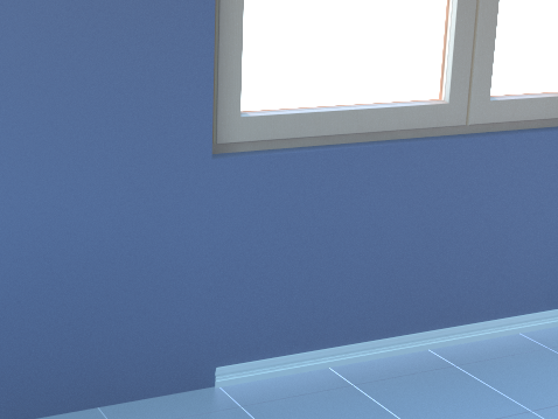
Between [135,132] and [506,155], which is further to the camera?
[506,155]

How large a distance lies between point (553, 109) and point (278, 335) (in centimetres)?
124

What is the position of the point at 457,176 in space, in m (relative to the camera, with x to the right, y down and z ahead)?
(0.57, -0.11, 3.41)

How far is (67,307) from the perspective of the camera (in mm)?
2850

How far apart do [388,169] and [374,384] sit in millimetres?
668

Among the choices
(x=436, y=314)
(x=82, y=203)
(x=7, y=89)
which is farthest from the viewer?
(x=436, y=314)

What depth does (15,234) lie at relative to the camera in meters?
2.73

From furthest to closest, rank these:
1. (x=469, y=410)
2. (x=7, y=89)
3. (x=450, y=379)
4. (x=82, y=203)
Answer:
1. (x=450, y=379)
2. (x=469, y=410)
3. (x=82, y=203)
4. (x=7, y=89)

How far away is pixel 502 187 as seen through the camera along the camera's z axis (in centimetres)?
351

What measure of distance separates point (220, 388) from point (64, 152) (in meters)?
0.90

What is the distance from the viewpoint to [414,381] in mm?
3270

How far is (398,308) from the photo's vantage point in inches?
135

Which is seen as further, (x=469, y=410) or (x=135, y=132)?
(x=469, y=410)

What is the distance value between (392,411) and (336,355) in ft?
1.13

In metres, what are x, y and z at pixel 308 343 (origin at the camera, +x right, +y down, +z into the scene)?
(0.09, 0.42, 3.29)

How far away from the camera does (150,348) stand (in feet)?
9.88

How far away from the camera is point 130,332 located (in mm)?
2968

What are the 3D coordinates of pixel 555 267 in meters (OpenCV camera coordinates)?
(0.96, 0.21, 3.72)

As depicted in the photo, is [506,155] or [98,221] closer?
[98,221]

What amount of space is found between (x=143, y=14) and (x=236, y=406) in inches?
45.6

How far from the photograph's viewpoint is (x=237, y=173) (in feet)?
9.87

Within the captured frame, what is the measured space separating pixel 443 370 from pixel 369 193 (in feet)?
2.05

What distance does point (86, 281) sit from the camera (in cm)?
286
